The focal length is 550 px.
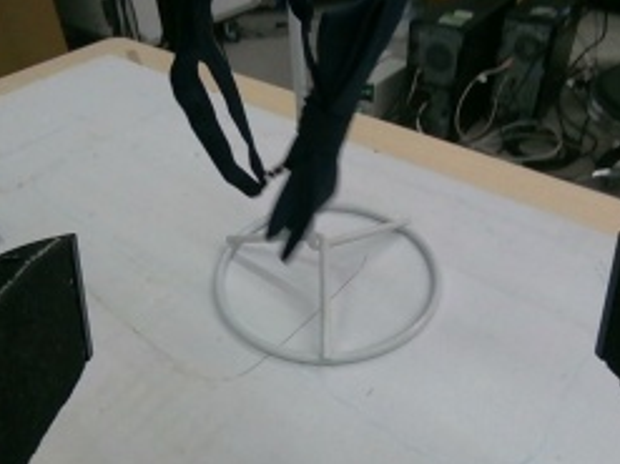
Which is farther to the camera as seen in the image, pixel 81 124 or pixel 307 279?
pixel 81 124

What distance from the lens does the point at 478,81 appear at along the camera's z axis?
1642 mm

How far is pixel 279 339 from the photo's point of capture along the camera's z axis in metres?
0.300

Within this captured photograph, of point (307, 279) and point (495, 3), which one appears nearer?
point (307, 279)

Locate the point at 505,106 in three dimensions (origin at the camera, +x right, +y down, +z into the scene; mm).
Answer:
(602, -388, 1713)

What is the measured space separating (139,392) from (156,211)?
15.7 cm

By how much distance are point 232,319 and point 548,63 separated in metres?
1.587

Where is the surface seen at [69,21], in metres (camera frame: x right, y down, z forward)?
(-0.977, -0.855, 2.157)

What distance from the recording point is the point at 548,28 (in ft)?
5.020

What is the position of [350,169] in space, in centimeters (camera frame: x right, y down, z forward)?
(3.1, -4.9, 42.8)

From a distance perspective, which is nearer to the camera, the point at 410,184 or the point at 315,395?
the point at 315,395

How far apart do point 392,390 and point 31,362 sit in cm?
22.3

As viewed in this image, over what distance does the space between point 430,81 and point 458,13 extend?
194mm

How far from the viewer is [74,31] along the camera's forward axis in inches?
84.74

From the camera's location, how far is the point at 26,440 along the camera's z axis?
7.2 centimetres

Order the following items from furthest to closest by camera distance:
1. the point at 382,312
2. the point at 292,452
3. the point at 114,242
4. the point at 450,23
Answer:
the point at 450,23, the point at 114,242, the point at 382,312, the point at 292,452

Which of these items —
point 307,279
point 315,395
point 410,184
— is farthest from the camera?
point 410,184

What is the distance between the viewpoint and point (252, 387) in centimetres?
27.7

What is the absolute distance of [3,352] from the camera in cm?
6.7

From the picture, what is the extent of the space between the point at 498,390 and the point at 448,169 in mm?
230

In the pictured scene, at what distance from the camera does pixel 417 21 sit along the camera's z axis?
1.525 m

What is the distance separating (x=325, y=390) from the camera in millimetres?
275

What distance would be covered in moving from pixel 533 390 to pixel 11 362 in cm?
25.7
